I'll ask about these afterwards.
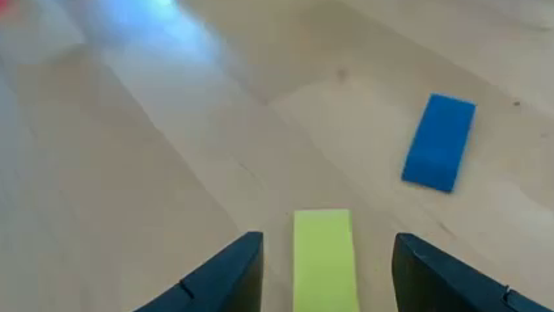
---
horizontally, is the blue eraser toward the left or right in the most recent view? right
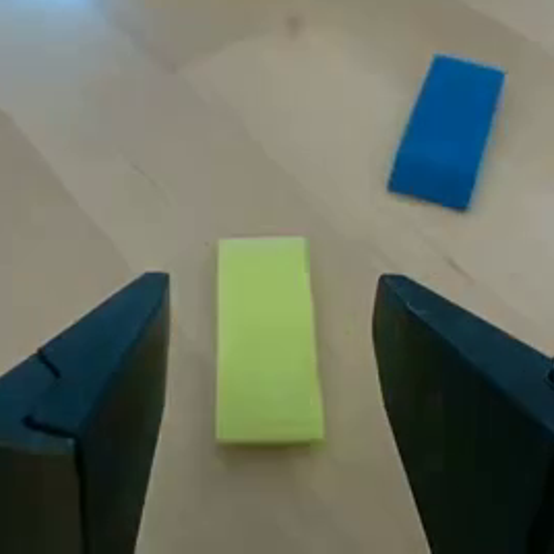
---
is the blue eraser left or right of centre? right
